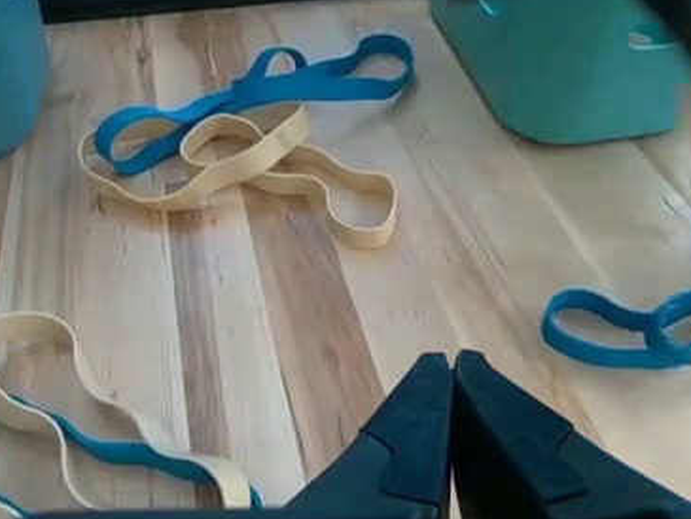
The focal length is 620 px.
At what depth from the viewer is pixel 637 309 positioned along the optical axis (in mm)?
312

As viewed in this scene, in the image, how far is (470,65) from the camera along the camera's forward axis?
45.2cm

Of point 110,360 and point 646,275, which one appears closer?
point 110,360

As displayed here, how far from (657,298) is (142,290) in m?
0.27

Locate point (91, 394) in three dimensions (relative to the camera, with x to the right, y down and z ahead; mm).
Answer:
(-113, 61, 283)

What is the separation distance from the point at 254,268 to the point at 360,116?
153mm

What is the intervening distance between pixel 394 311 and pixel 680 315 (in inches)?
5.62

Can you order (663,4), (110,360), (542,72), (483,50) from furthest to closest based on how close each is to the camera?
(483,50), (542,72), (110,360), (663,4)

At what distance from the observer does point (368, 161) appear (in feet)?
1.30

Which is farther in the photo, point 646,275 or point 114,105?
point 114,105

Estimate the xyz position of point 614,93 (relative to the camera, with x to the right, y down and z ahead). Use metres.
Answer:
(0.166, -0.102, 0.366)

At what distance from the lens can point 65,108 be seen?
435mm

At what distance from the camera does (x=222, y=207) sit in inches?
14.47

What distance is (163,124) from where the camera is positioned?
0.40m

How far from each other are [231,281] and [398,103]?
0.19 meters

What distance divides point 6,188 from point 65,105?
0.283 ft

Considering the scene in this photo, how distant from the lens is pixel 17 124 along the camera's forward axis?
1.280ft

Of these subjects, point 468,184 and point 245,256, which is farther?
point 468,184

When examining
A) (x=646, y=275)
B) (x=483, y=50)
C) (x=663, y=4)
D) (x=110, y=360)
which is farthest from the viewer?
(x=483, y=50)

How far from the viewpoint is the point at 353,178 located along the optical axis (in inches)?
14.78

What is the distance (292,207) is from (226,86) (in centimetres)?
14.0

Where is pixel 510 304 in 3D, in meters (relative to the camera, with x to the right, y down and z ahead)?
(0.087, 0.023, 0.317)

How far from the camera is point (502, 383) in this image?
8.8 cm
